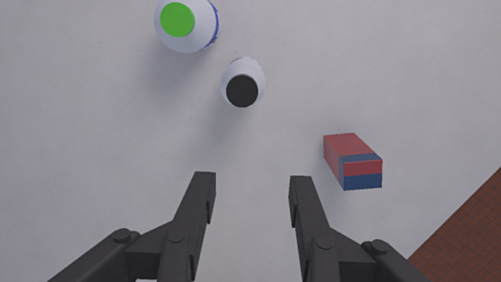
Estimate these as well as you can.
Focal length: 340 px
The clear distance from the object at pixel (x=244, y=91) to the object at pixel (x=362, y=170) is 112 mm.
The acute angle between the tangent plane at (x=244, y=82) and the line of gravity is 90 degrees.
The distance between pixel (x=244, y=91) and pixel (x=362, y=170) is 159 mm.
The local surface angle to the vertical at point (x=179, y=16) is 90 degrees.
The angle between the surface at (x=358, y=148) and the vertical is 0 degrees.
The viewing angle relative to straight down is 17 degrees.
